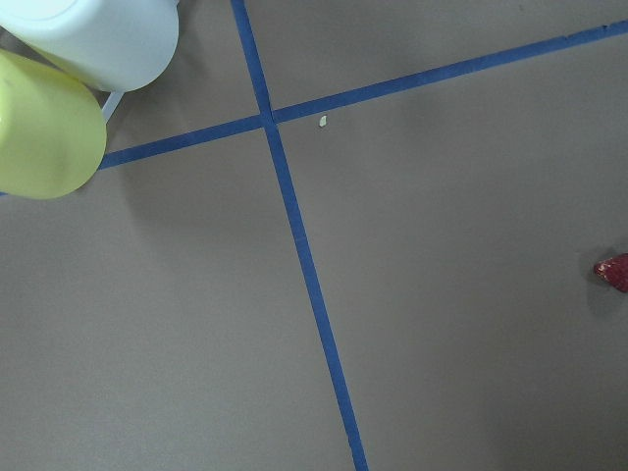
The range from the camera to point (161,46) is 0.244 m.
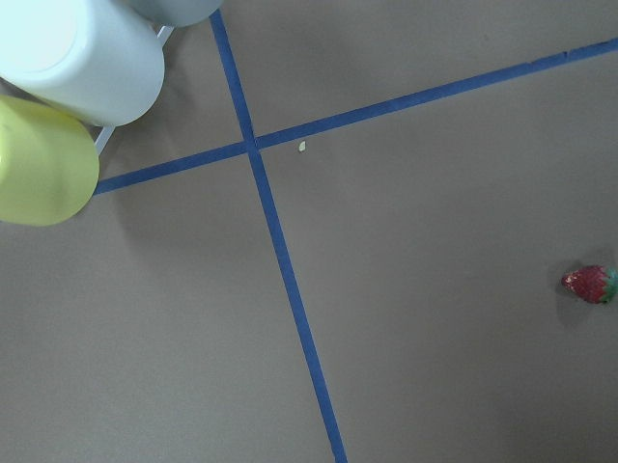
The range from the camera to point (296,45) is 0.354 m.
